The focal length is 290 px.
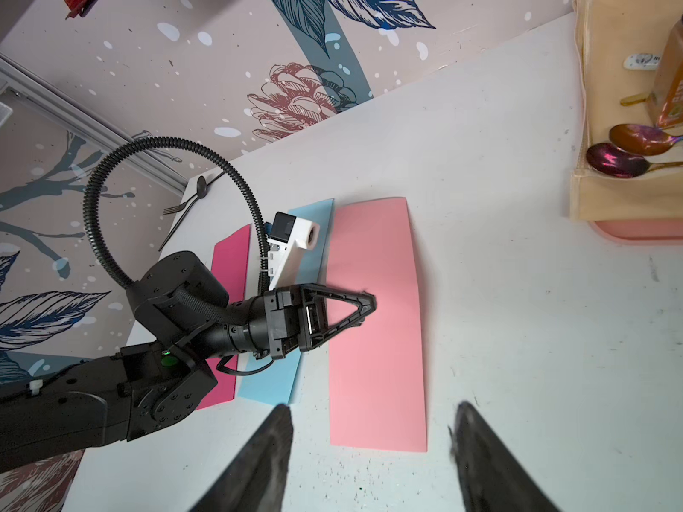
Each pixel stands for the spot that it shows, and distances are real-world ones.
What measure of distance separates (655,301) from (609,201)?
0.092m

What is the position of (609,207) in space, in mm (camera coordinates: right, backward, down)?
(261, -254, -44)

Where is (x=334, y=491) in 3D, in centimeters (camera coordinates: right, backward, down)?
(-0.5, -31.4, 23.6)

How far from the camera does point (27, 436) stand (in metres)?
0.240

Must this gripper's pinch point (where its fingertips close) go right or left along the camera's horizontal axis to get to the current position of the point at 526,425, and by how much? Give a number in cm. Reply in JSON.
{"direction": "right", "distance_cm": 15.0}

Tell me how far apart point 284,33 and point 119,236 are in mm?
606

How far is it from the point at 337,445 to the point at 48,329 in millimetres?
679

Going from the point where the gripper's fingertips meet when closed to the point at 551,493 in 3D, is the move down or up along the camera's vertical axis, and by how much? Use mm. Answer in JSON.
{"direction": "down", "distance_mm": 128}

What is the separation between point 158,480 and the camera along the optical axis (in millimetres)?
467

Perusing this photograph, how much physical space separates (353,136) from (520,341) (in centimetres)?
41.3

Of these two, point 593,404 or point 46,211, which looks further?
point 46,211

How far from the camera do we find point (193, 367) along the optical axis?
1.000 ft

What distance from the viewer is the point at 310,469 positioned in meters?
0.338

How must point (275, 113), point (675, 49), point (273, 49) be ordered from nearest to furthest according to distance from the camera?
point (675, 49), point (273, 49), point (275, 113)

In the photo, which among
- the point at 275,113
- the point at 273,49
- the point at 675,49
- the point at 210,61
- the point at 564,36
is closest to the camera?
the point at 675,49

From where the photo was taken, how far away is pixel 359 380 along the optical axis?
33.2cm

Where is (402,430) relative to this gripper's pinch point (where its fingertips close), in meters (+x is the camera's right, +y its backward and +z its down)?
(0.051, -0.201, 0.119)

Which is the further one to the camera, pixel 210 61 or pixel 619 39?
pixel 210 61

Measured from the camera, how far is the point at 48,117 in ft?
2.261

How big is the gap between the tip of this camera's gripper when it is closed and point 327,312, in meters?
0.236

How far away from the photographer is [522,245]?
297 millimetres

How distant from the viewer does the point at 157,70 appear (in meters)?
0.612

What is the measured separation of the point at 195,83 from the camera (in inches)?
24.57

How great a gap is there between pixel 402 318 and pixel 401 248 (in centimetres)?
8.5

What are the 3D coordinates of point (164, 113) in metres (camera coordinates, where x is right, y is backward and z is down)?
(-0.399, -0.701, -0.305)

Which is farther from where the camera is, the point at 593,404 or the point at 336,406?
the point at 336,406

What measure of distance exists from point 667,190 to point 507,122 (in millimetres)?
185
